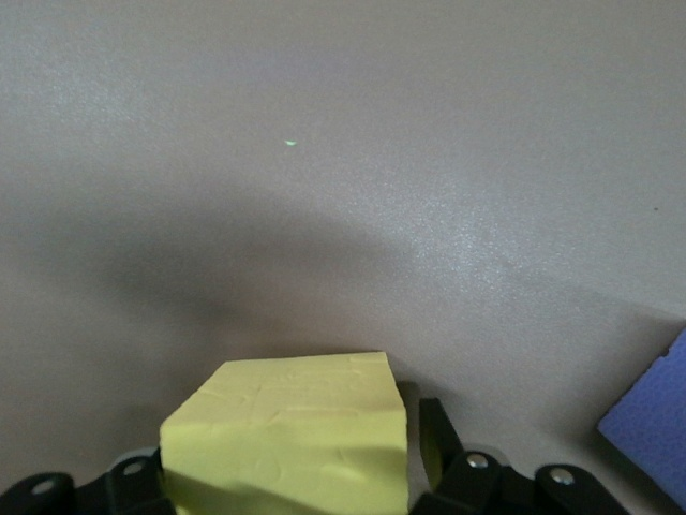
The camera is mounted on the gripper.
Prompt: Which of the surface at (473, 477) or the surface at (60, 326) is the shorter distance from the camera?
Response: surface at (473, 477)

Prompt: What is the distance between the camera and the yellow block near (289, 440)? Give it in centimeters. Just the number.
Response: 9.9

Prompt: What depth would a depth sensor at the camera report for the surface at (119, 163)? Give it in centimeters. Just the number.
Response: 15.7

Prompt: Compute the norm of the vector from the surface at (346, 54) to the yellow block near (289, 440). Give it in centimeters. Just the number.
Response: 13.5

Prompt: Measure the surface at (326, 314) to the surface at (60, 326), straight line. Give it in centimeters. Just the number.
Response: 10.3

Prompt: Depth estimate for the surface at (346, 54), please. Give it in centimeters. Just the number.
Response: 15.6

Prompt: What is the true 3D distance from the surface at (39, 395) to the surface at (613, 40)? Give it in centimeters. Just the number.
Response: 26.0

